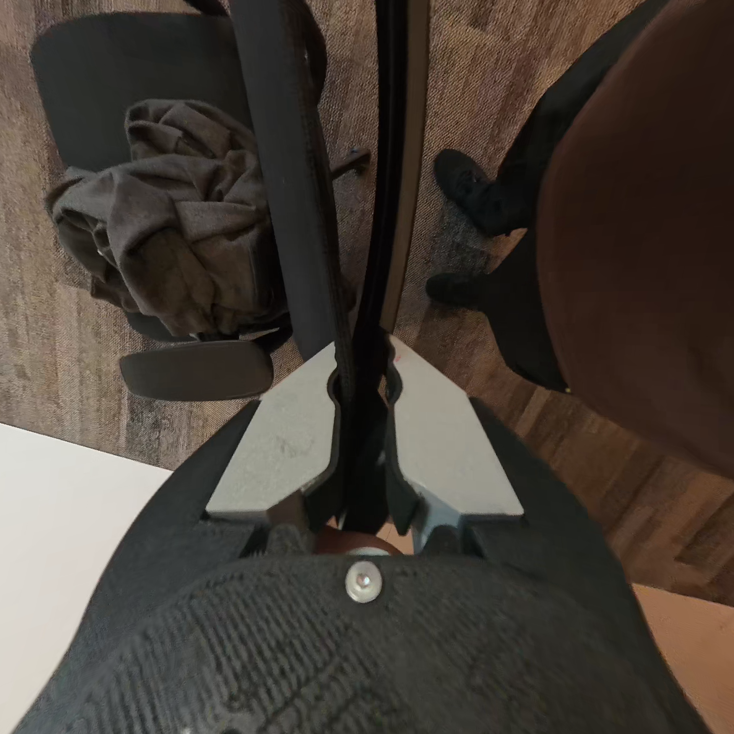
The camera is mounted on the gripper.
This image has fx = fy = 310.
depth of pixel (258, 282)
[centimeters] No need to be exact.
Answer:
47 centimeters
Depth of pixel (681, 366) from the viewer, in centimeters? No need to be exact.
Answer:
18 centimeters
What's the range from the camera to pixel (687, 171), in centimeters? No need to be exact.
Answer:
15 centimeters
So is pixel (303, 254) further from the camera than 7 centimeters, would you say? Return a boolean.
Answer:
true
